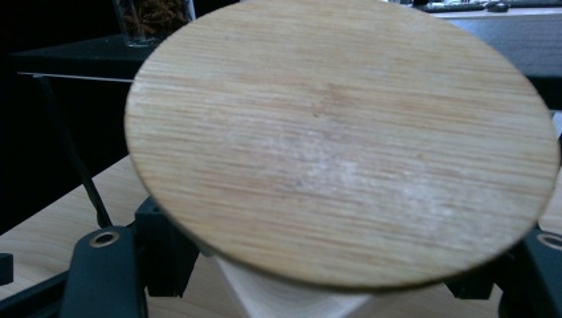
The camera sees pixel x=418, y=146 at a depth of 2.5 in.
The vector from pixel x=105, y=43 to pixel x=64, y=224 has a length of 9.8 in.
A string stretched from pixel x=418, y=146 to pixel x=548, y=225 would measure 14.3 in.
